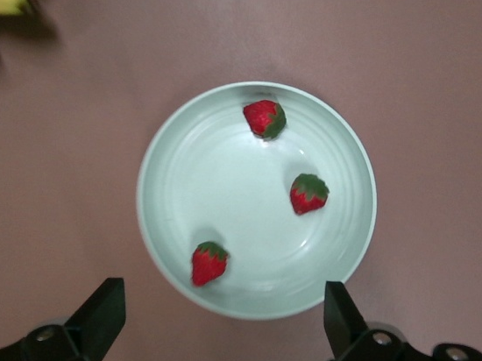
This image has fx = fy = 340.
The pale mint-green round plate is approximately 20 cm in width.
